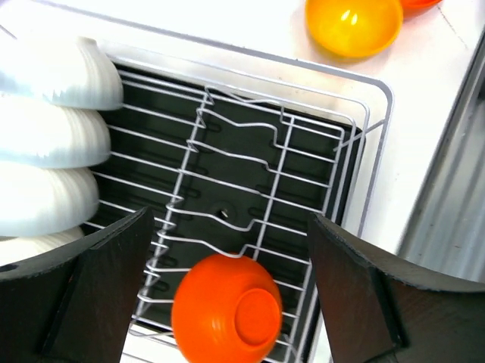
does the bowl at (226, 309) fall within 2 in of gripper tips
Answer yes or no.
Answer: No.
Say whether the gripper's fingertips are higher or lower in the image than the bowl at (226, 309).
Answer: Higher.
